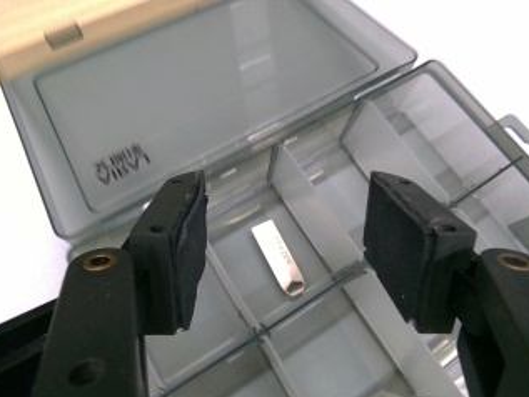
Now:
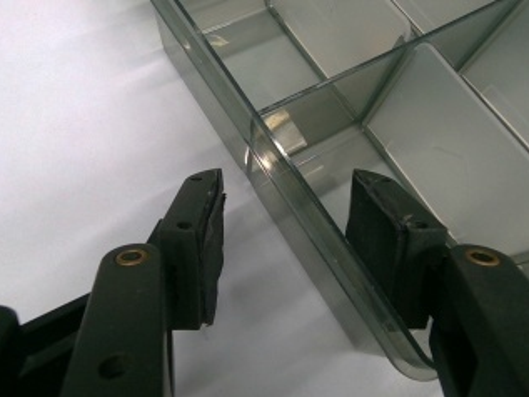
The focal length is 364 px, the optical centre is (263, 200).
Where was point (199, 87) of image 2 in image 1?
hidden
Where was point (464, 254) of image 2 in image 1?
on the gripper
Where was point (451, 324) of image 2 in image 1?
on the gripper
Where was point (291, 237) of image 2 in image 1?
out of view
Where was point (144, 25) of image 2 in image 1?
hidden
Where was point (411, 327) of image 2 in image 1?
on the gripper
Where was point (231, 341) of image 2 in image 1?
out of view
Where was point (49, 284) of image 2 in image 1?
out of view
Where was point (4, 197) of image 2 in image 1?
out of view
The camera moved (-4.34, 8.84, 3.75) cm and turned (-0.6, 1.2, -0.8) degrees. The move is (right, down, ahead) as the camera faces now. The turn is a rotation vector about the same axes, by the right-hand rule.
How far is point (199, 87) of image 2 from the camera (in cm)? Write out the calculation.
Match in image 1: hidden, so can't triangulate
Depth ≈ 12.0 cm
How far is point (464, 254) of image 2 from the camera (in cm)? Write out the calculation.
Match in image 1: it moves with the camera, so can't triangulate
Depth ≈ 6.5 cm
